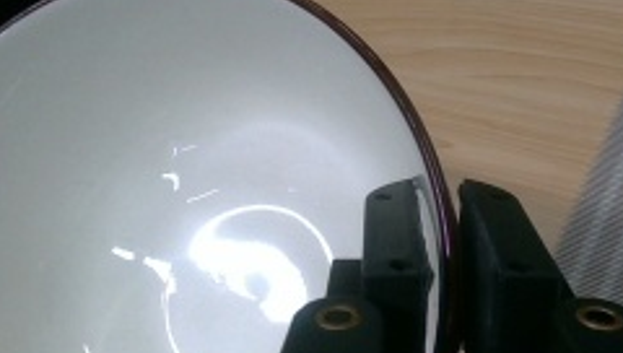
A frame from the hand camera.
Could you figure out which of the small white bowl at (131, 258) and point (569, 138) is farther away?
point (569, 138)
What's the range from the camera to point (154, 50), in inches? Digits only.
4.7
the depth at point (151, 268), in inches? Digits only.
5.9
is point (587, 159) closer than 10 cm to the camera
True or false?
False
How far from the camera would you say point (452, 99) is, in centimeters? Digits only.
30.0
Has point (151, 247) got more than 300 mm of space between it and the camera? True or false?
False
